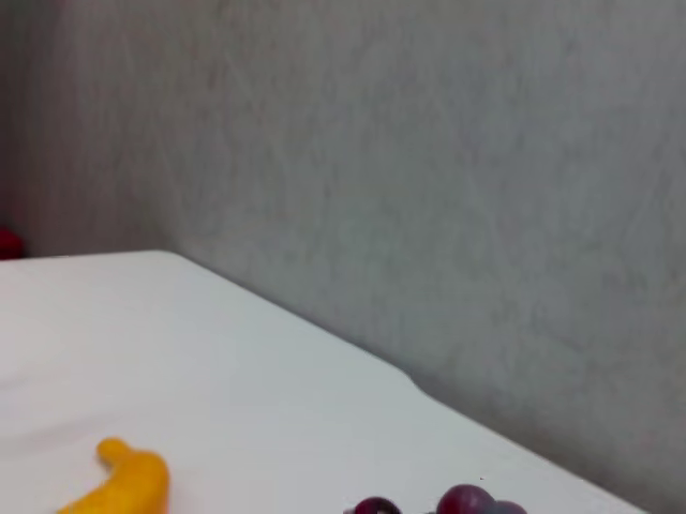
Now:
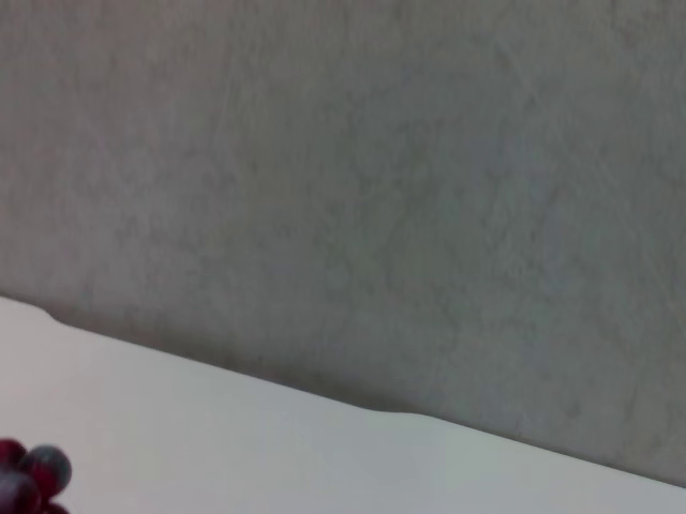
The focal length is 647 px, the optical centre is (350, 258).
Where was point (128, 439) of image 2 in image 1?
out of view
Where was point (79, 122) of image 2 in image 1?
[472, 199]
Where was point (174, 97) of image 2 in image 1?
[584, 186]
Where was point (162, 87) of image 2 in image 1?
[572, 173]
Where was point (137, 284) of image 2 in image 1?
[506, 369]
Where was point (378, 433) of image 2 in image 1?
out of view
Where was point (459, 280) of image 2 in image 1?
out of view
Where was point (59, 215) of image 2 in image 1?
[435, 285]
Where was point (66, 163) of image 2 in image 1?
[451, 236]
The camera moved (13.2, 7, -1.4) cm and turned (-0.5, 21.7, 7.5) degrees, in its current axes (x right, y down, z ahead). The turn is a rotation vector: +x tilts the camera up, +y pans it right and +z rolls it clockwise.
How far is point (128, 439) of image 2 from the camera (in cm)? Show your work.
Same point in image 1: out of view, so can't triangulate
Depth ~ 45.3 cm
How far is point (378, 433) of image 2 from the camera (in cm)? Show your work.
Same point in image 1: out of view, so can't triangulate
Depth ~ 53.5 cm
